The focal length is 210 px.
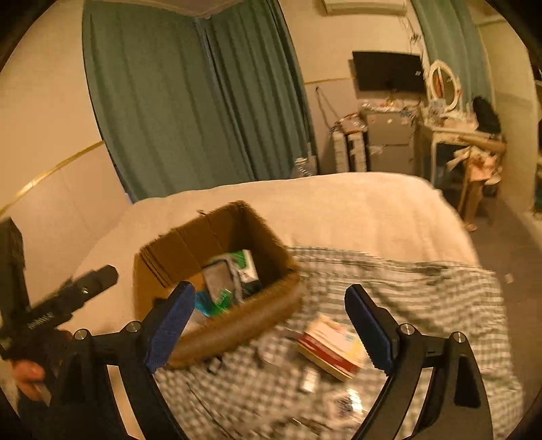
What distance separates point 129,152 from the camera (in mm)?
1046

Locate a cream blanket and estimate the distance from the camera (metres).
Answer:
(356, 210), 0.519 metres

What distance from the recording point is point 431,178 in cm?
150.5

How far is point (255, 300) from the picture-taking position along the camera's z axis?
0.279 metres

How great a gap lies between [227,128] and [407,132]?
187.8cm

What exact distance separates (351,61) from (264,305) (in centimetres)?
224.8

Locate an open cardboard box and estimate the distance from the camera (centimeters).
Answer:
[176,250], 43.6 centimeters

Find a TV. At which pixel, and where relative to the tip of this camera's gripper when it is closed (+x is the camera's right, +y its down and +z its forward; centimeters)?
(388, 71), offset (113.7, -154.1, 123.1)

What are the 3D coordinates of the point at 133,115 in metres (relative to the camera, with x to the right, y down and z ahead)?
(-0.917, -0.740, 1.025)

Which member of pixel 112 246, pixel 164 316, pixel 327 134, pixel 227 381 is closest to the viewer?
pixel 164 316

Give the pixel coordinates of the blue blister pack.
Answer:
[207, 306]

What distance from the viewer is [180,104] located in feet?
4.792

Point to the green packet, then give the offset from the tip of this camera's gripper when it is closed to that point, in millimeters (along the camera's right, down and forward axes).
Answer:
(224, 298), offset (-83, 89, 218)

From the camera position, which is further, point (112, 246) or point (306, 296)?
point (112, 246)

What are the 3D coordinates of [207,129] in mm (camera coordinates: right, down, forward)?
(-627, -966, 1857)

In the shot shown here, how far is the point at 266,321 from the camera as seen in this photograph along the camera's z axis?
1.092 feet

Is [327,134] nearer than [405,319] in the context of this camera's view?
No

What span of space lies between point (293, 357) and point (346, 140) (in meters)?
1.751

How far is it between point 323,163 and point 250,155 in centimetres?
88.8

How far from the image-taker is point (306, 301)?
0.407m

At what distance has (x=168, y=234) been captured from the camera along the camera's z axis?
40.7cm

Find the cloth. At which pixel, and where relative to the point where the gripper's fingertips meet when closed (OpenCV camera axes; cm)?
[423,305], offset (29.5, 11.5, 17.5)

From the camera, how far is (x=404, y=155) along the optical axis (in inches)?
60.82
